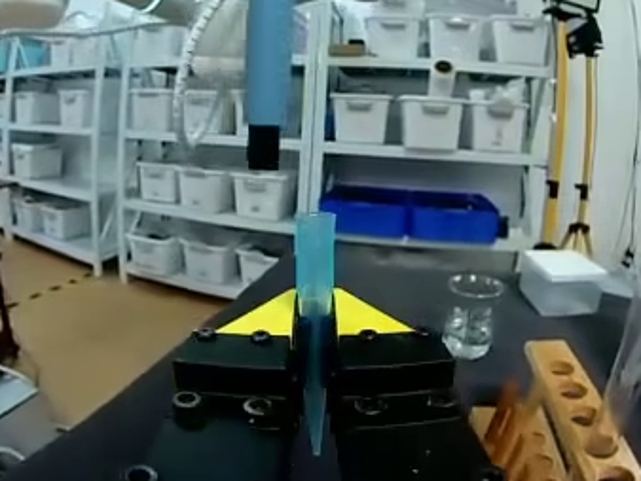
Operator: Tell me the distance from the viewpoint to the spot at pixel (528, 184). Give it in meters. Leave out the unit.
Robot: 2.1
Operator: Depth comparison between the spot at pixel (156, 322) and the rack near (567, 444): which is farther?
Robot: spot at pixel (156, 322)
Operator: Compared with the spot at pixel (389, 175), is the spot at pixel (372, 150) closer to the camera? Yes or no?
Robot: Yes.
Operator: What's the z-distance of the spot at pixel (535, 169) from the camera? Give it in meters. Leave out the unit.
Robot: 2.1
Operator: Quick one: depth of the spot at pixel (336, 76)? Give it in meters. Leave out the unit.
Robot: 2.1
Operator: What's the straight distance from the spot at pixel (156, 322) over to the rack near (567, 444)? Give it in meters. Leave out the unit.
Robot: 2.0
